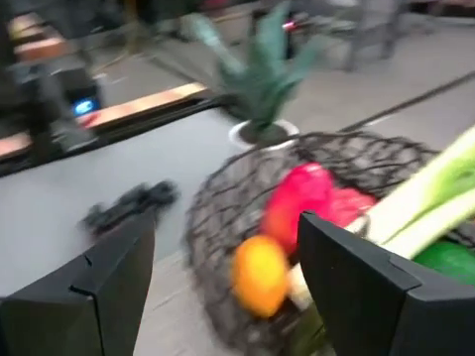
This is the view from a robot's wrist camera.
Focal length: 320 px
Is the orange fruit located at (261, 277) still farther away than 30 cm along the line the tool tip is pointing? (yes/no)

no

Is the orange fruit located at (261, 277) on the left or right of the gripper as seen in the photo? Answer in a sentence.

The lateral correction needed for the orange fruit located at (261, 277) is to the right.

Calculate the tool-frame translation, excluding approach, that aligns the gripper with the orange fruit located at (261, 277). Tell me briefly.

Shift 4.3 cm to the right and 13.4 cm down.

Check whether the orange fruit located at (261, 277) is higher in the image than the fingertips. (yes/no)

No.

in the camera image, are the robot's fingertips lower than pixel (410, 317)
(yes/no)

No.

